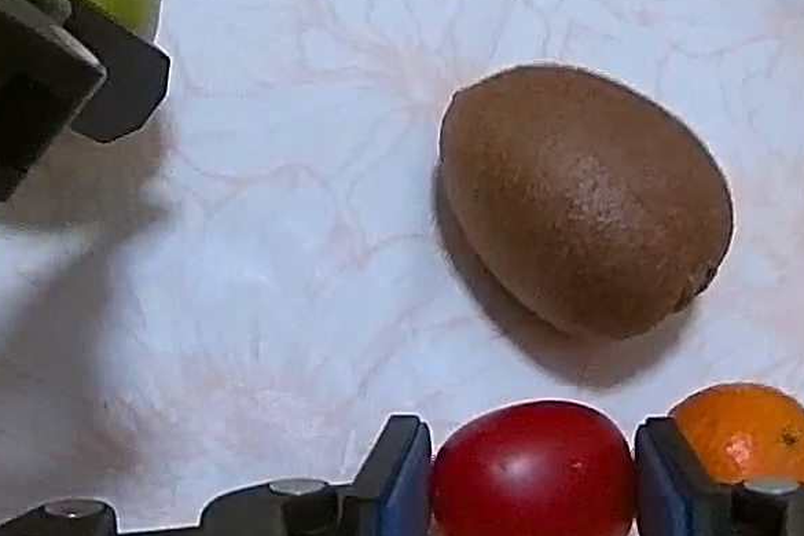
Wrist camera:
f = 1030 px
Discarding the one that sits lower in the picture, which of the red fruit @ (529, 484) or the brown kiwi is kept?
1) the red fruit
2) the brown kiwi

2

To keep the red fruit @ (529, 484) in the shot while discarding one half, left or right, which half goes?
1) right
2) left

2

